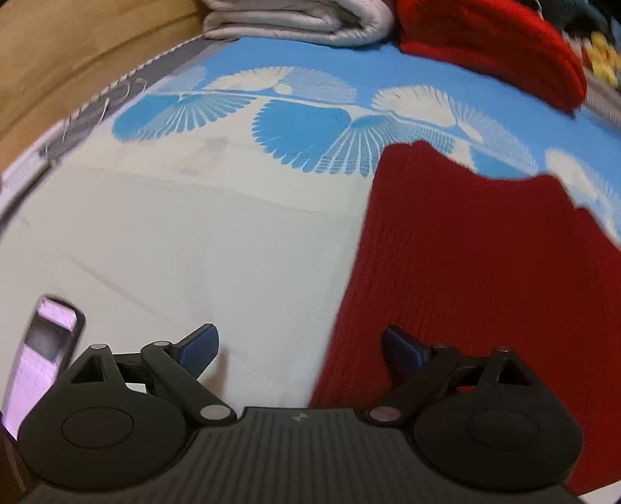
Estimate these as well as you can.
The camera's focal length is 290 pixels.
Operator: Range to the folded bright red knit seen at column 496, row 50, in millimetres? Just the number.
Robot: 453
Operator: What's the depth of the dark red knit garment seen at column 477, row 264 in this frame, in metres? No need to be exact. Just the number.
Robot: 0.18
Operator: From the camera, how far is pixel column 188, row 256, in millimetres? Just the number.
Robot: 239
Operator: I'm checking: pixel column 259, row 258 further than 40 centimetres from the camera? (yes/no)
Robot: no
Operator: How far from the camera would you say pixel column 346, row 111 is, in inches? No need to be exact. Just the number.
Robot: 15
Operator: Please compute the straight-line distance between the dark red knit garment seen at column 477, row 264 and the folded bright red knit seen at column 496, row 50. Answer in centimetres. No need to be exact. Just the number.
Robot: 69
